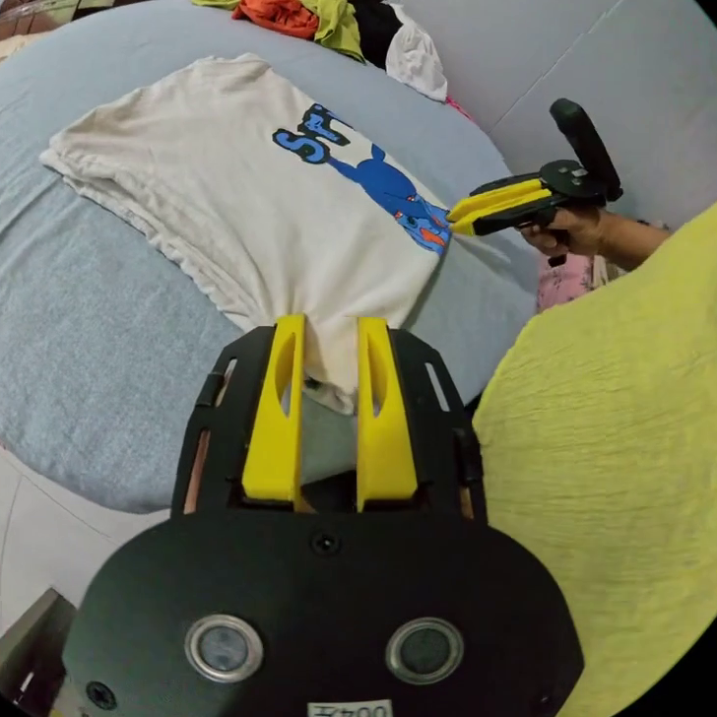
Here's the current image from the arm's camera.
Prompt: Quick one: depth of pixel x=334, y=464? (in metres) Use a full sentence.
Response: Seen from the camera, pixel x=334, y=464 lies at a depth of 0.209 m.

Prompt: I'd like the distance from the camera to pixel x=413, y=437. (in metres) Use a full sentence.
Response: The distance from the camera to pixel x=413, y=437 comes out to 0.079 m.

Prompt: Pixel x=324, y=372 to pixel x=334, y=464, how far? (in metres) Use a full sentence.
Response: Pixel x=334, y=464 lies at a distance from pixel x=324, y=372 of about 0.072 m.

